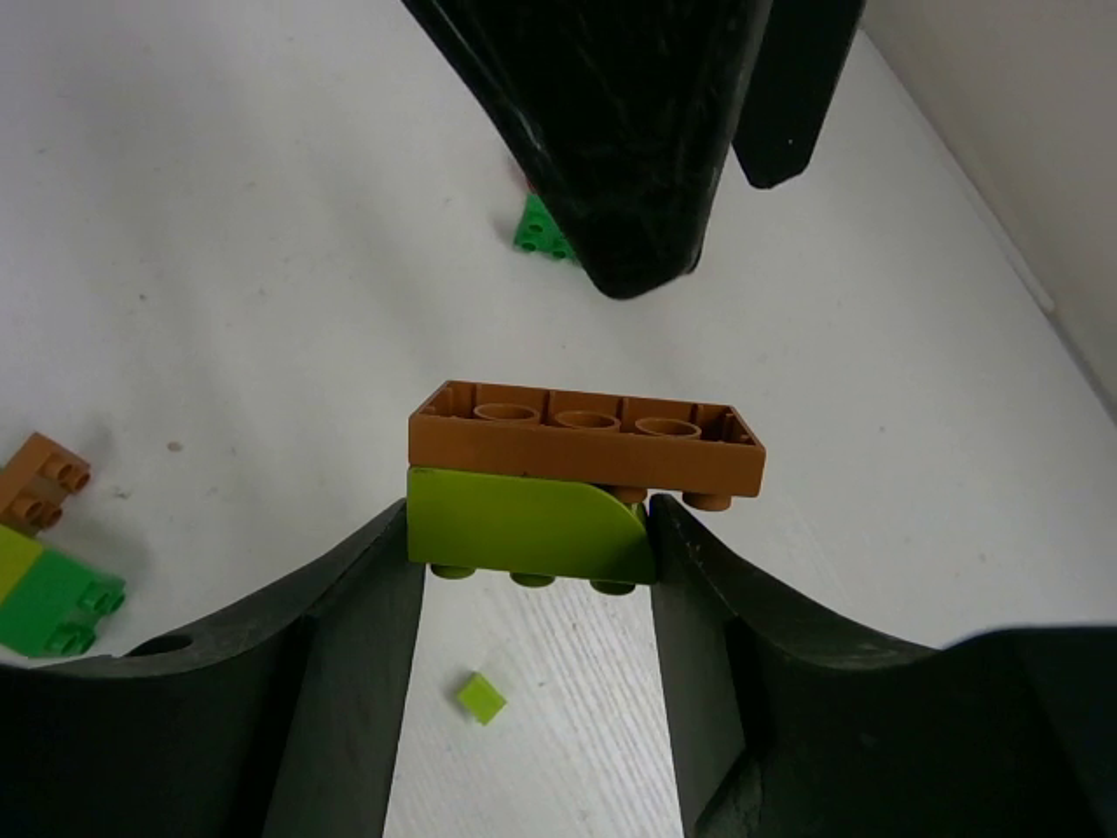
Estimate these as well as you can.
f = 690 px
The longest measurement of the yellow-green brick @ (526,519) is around 4.5 centimeters.
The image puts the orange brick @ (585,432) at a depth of 12.2 centimeters.
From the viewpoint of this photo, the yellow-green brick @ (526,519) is 12.7 centimeters away.
